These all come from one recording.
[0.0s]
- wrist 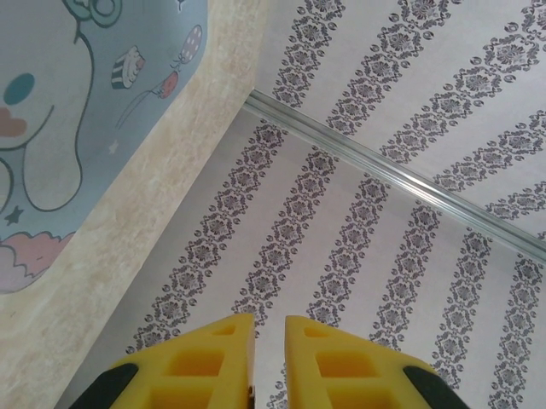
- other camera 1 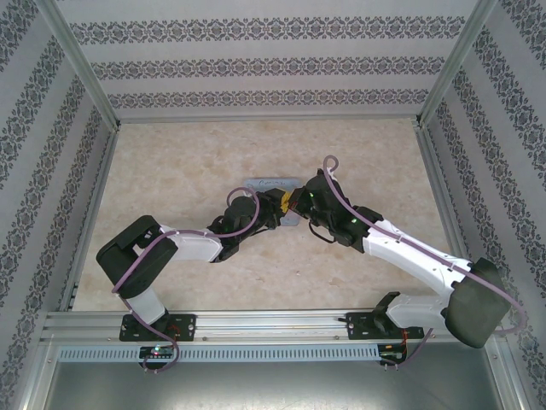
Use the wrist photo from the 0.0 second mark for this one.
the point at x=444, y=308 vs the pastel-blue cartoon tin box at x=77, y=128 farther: point at x=444, y=308
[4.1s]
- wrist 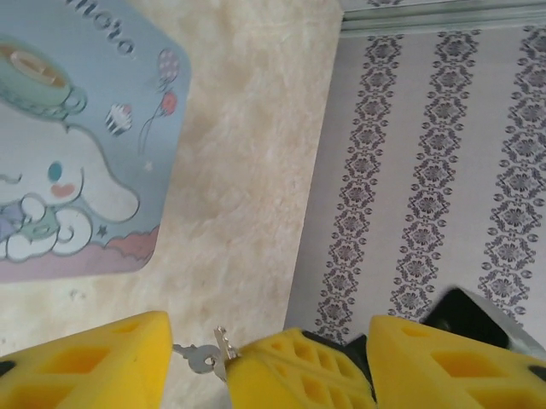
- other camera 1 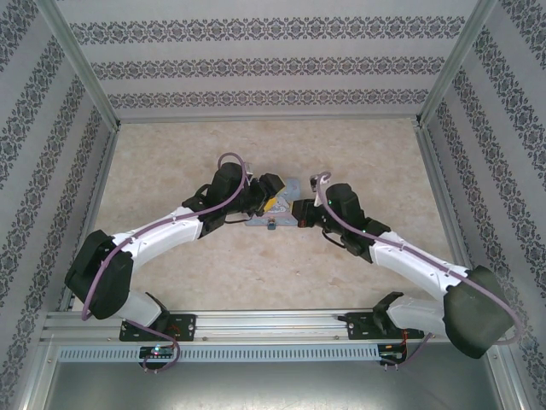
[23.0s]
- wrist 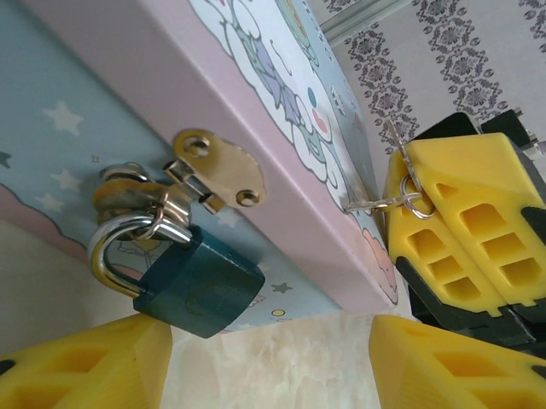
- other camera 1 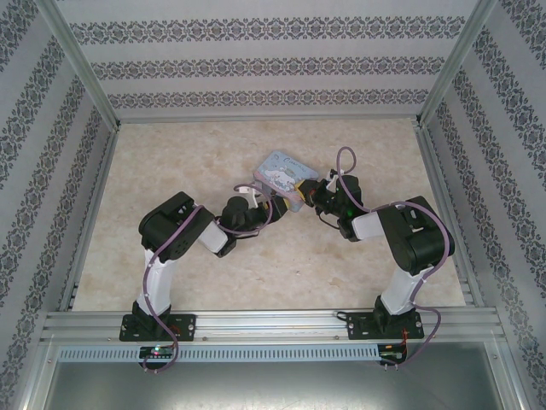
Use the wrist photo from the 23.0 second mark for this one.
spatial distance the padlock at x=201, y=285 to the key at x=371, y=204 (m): 0.058
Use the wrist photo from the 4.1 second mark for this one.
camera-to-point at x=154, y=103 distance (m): 0.176
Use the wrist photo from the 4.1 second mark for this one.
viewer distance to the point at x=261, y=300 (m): 0.517
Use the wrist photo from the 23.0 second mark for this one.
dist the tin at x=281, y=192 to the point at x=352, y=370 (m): 0.231
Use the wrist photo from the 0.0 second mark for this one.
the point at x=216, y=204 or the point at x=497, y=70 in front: point at x=497, y=70
